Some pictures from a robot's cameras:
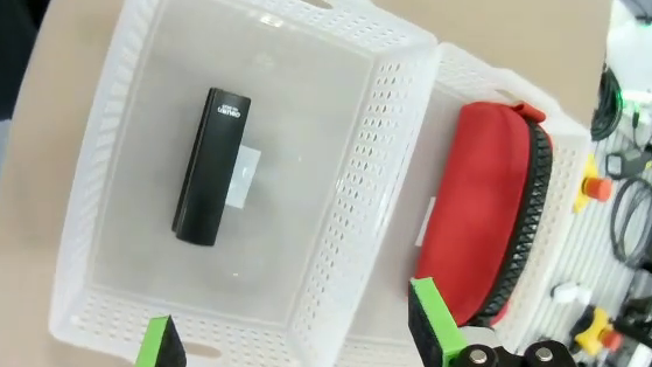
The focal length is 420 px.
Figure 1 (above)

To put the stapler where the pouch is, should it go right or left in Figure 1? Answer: right
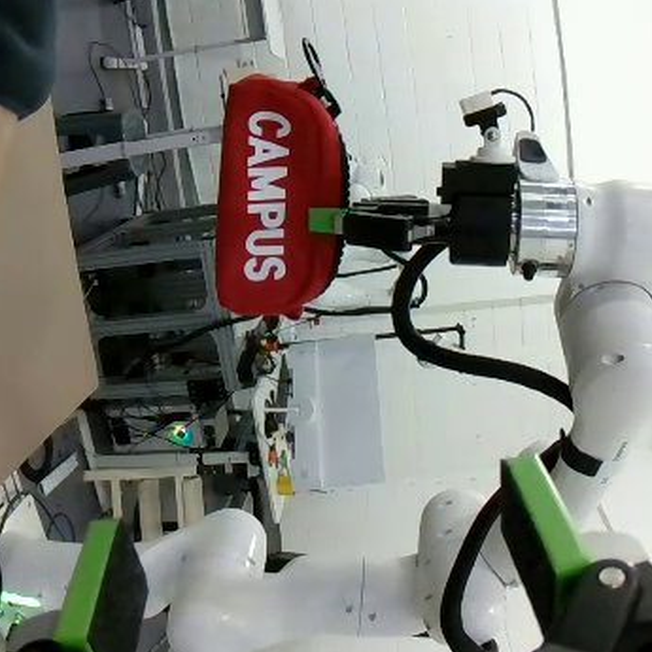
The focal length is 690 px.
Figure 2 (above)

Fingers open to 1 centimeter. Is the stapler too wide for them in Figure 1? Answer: Yes
